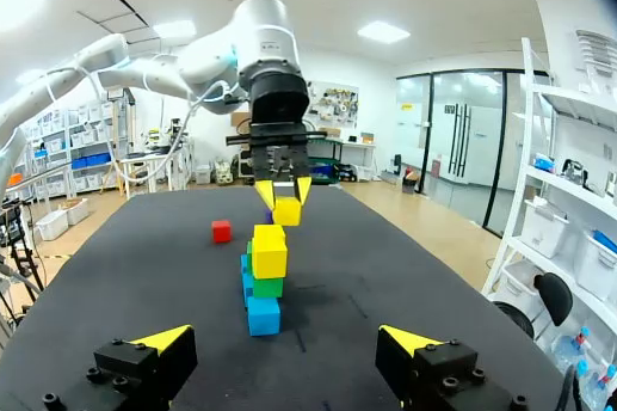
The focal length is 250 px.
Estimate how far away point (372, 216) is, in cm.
59.1
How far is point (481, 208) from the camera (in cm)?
289.5
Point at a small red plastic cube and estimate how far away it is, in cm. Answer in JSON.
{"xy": [222, 228], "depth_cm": 42.1}
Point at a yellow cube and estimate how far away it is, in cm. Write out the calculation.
Pixel: (270, 250)
Edge pixels: (269, 235), (269, 278)
Size in the image = 278 - 235 = 43 px
True size ≈ 4.1 cm
Distance = focal length · true size / size in the image = 250 · 4.1 / 43 = 23.8 cm
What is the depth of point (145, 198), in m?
0.637
